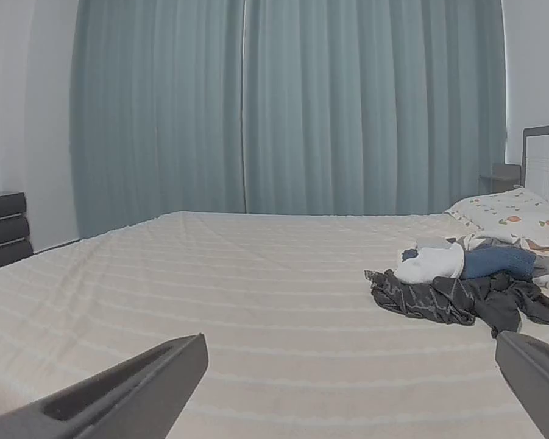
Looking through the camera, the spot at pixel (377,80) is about 174 cm away.
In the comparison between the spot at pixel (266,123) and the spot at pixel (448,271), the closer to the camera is the spot at pixel (448,271).
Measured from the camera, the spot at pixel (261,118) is 201 cm away.
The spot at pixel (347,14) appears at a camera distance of 170 cm.
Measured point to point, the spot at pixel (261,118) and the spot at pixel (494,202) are 147 cm apart.
